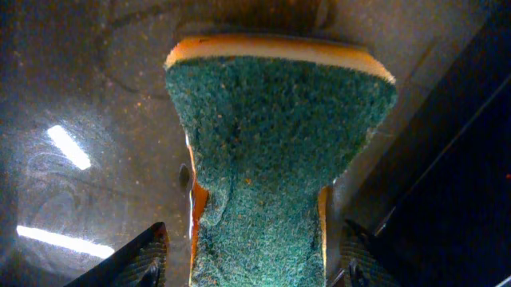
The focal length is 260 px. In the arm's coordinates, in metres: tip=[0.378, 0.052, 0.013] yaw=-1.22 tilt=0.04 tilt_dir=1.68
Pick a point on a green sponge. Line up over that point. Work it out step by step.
Green sponge: pixel (279, 115)
Spot straight below the gripper: (253, 235)
Gap right in the picture ~ 0.007 m
Gap up in the picture ~ 0.050 m
Picture right, in the arm's axes = (cos(yaw), sin(yaw)) = (cos(-1.22), sin(-1.22)) = (0.344, -0.939)
Picture up, in the arm's axes = (-sin(yaw), cos(yaw)) = (0.939, 0.344)
Move = gap right * picture right + gap up * picture up = 0.007 * (0.344, -0.939) + 0.050 * (0.939, 0.344) = (0.049, 0.011) m
New position = tip + move = (0.378, 0.052) + (0.049, 0.011) = (0.427, 0.063) m
Length of the move = sqrt(0.049**2 + 0.011**2) = 0.050 m
Already lined up (within 0.02 m)? 0.050 >= 0.02, so no
